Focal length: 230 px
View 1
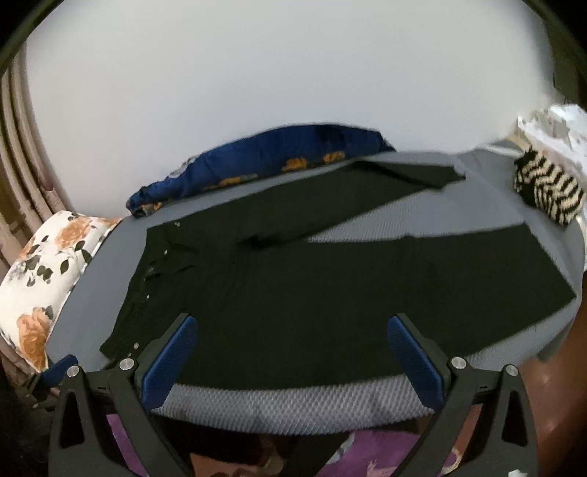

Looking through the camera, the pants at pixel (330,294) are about 0.267 m away.
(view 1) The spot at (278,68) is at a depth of 0.467 m.
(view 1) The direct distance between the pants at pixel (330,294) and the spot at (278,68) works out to 0.584 m.
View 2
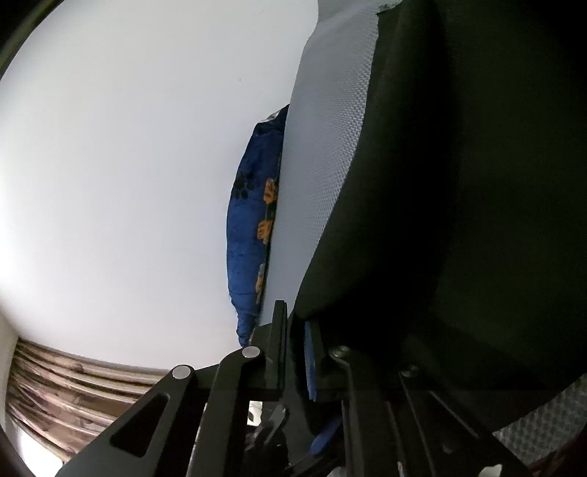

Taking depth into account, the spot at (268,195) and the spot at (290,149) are 0.123 m apart.
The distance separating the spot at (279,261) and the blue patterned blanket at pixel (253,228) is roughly 0.106 m.
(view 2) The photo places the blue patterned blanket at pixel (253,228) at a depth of 0.526 m.
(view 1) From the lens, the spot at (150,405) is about 0.054 m away.
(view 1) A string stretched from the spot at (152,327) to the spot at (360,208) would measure 0.399 m.
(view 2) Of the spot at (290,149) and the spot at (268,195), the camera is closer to the spot at (290,149).
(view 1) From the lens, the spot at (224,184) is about 0.598 m away.
